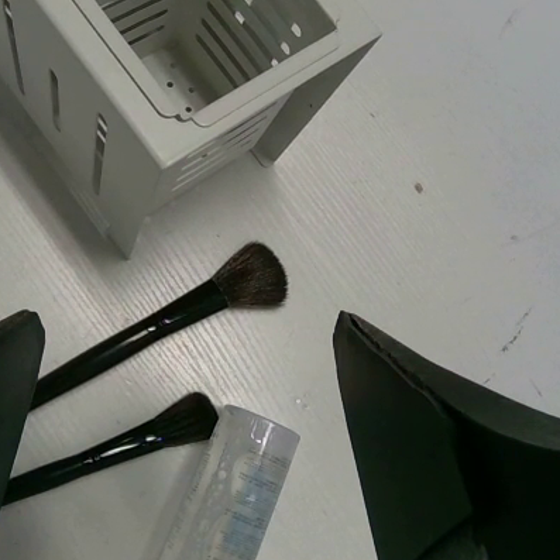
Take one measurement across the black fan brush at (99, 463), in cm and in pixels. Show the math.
Real span ≈ 10.0 cm
Endpoints: (24, 499), (214, 409)
Span in pixels = sqrt((214 - 24)^2 + (499 - 409)^2) = 210 px
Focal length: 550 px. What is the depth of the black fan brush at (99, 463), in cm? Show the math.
Depth = focal length * real span / span in pixels = 550 * 10.0 / 210 = 26.2 cm
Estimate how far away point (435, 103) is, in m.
0.370
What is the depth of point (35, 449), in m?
0.270
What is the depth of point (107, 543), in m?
0.268
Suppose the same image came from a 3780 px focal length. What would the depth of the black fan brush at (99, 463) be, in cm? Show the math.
Depth = focal length * real span / span in pixels = 3780 * 10.0 / 210 = 180.0 cm
